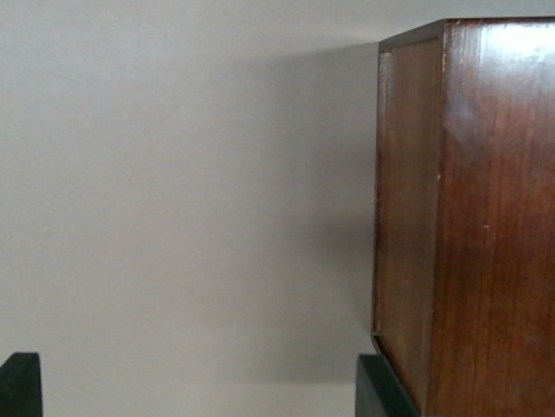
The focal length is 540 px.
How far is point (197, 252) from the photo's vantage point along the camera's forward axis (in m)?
0.635

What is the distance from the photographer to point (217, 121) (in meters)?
0.603

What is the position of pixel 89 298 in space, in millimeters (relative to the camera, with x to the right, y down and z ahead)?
(-229, 109, 643)

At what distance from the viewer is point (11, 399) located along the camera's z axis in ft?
0.420

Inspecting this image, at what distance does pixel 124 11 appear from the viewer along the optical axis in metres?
0.572

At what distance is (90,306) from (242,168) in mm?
251

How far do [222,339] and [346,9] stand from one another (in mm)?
409

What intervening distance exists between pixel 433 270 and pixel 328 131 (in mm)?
236

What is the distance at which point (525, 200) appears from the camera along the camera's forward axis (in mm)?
415

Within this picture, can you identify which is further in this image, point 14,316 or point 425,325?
point 14,316

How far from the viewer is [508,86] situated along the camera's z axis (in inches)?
15.60

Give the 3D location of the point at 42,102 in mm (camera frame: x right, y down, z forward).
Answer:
(-270, -121, 590)

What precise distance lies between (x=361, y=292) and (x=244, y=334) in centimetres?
14.8

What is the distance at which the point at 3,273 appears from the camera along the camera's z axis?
63.2cm

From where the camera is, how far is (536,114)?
401 millimetres

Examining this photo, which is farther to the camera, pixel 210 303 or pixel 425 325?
pixel 210 303

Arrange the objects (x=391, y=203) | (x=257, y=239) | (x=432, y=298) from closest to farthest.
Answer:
(x=432, y=298)
(x=391, y=203)
(x=257, y=239)

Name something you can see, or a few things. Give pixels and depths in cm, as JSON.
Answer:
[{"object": "box", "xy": [547, 231], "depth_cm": 42.1}]
